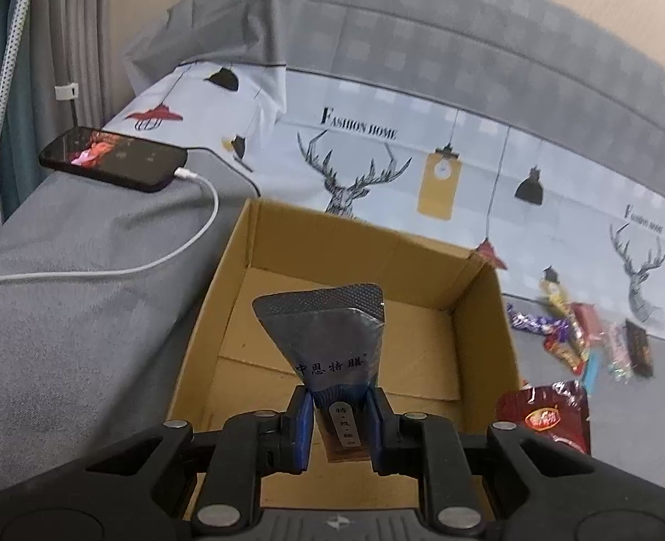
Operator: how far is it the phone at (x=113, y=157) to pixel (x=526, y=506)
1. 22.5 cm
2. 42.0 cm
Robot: 2.
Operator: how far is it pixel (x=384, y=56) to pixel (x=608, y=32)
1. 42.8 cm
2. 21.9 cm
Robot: 1.
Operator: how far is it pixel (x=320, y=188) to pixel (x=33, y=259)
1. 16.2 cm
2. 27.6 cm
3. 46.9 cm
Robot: 3.
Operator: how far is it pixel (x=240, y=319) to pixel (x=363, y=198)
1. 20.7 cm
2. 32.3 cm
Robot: 2.
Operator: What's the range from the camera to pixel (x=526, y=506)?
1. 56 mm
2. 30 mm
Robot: 1.
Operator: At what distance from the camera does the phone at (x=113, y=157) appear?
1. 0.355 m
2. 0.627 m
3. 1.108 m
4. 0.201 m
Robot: 1.
